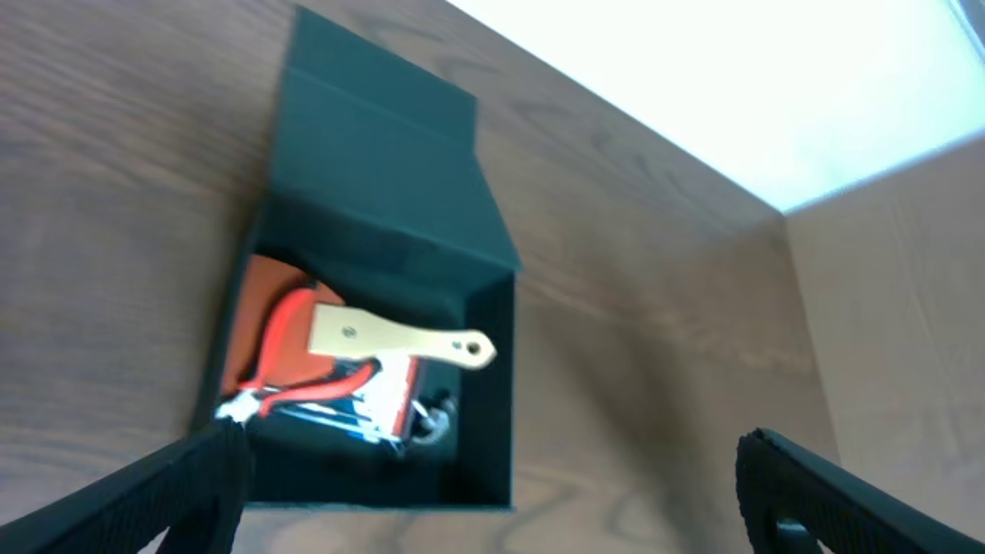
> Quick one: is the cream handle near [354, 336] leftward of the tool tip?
Yes.
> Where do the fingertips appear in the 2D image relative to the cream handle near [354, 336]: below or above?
Below.
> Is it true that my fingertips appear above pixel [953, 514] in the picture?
Yes.
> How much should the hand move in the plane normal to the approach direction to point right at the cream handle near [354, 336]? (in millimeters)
95 to the left and 110 down
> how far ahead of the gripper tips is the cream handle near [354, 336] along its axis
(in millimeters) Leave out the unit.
213
